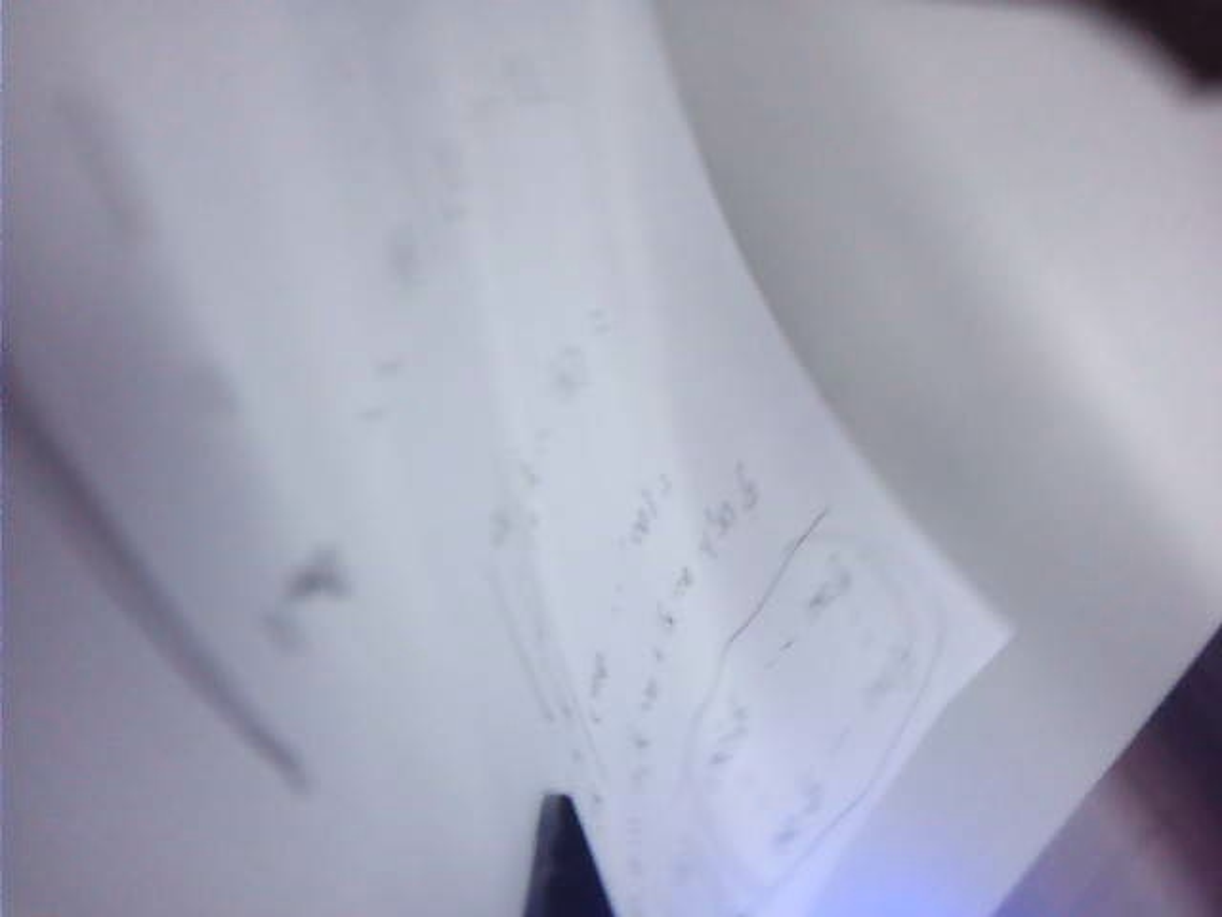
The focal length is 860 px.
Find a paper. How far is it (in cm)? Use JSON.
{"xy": [527, 421], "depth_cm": 21.6}
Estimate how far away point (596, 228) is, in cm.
22.9
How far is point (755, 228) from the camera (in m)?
0.25
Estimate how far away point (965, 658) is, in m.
0.25
